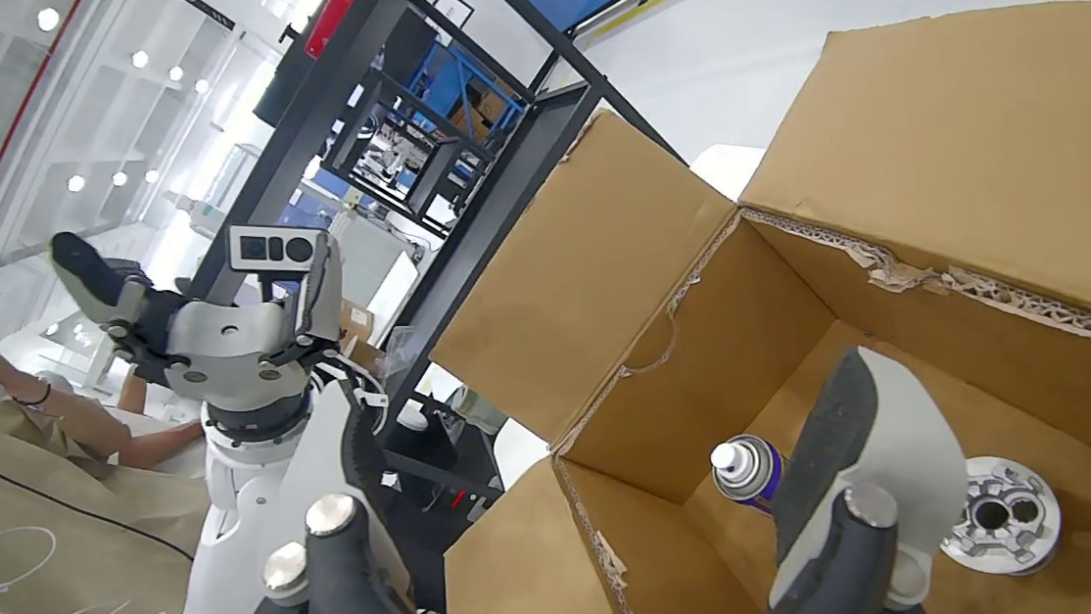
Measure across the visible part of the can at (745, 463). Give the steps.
Real size ~ 4.3 cm
Edge pixels: (735, 502), (753, 436)
Apparent size = sqrt((753 - 735)**2 + (502 - 436)**2) = 68 px
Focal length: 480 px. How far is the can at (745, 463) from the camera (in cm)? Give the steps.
Distance = focal length * real size / apparent size = 480 * 4.3 / 68 = 30.4 cm
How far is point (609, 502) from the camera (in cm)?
35.3
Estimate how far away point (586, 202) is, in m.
0.339
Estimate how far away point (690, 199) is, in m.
0.335
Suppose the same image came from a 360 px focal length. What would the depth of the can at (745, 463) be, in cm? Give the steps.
Distance = focal length * real size / apparent size = 360 * 4.3 / 68 = 22.8 cm
